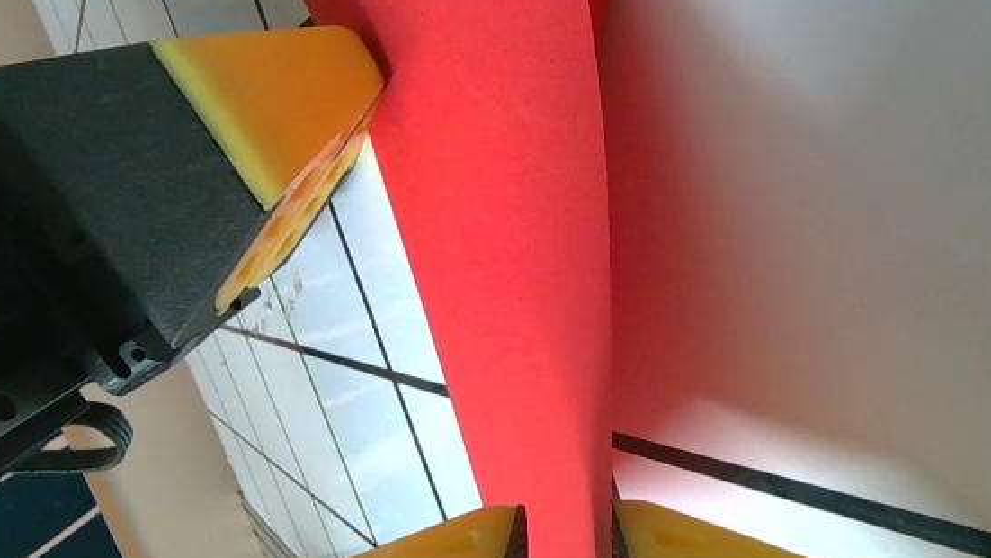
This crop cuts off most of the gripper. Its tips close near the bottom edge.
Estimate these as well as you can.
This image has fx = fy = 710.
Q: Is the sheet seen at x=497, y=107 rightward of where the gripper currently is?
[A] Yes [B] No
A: B
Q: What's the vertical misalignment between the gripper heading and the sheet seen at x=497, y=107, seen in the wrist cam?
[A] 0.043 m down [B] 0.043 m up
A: B
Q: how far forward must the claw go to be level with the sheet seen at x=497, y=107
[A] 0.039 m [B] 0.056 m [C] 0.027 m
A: B
